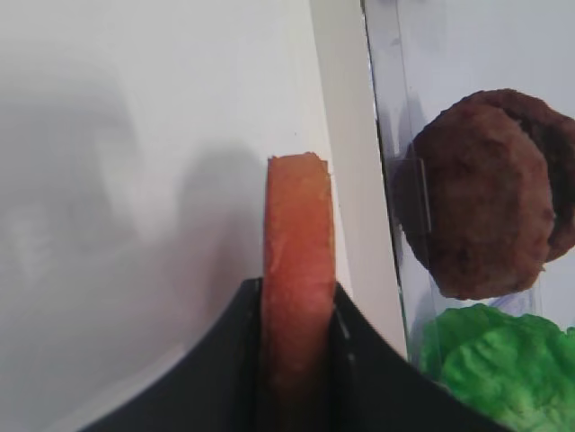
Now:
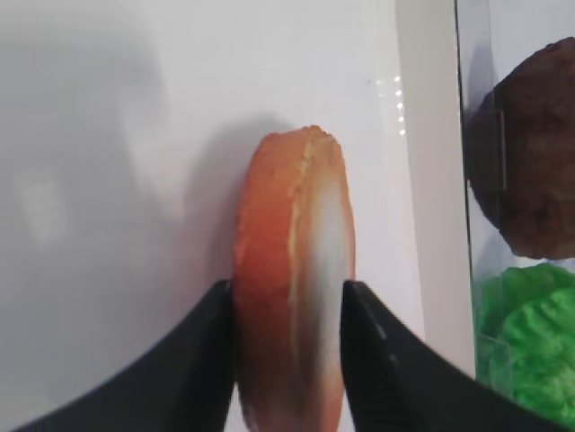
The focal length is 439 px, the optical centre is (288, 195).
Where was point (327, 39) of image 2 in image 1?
[250, 96]
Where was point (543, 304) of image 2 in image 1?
[478, 345]
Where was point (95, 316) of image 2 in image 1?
[4, 364]
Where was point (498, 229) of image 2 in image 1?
[428, 270]
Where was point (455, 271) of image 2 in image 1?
[388, 312]
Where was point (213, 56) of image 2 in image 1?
[132, 112]
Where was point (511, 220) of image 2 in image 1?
[438, 261]
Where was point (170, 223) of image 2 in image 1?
[85, 270]
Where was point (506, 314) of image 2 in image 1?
[445, 356]
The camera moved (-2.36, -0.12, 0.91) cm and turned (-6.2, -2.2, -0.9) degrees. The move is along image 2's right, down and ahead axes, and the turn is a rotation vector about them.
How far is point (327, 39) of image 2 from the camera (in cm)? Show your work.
Same point in image 1: (250, 96)
Lens distortion: small
Without the rotation = (250, 96) rotated by (6.2, 2.2, 0.9) degrees = (268, 44)
Disparity in x = 268 - 327 = -59 px
Pixels from centre = 268 - 288 = -20 px
Depth = (focal length · move right - pixels from centre · move ahead) / disparity = (439 · (-2.36) - (-20) · 0.91) / (-59) = (-1036.04 - (-18.2)) / (-59) = -1017.84 / (-59) = 17.3 cm
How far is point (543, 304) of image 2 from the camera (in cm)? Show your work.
Same point in image 1: (478, 345)
Lens distortion: small
Without the rotation = (478, 345) rotated by (6.2, 2.2, 0.9) degrees = (490, 299)
Disparity in x = 490 - 543 = -53 px
Pixels from centre = 490 - 288 = 202 px
Depth = (focal length · move right - pixels from centre · move ahead) / disparity = (439 · (-2.36) - 202 · 0.91) / (-53) = (-1036.04 - 183.82) / (-53) = -1219.86 / (-53) = 23.0 cm
